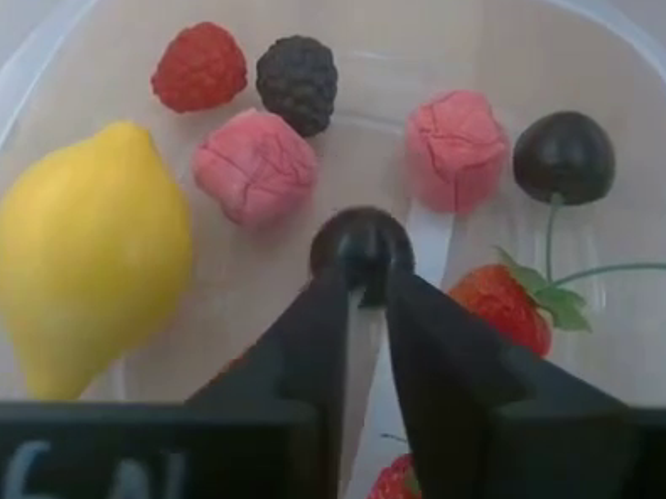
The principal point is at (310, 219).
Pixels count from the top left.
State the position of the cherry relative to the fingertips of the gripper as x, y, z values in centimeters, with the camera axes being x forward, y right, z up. (3.1, 5.5, 3.5)
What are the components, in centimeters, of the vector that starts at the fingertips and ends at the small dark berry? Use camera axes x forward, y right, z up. (2.0, 0.1, 1.4)
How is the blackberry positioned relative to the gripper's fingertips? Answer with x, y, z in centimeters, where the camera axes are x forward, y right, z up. (3.8, -1.4, 5.6)
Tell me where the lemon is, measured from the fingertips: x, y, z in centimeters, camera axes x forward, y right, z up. (0.5, -5.6, 1.1)
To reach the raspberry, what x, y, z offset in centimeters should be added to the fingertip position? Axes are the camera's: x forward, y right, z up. (4.1, -4.1, 6.0)
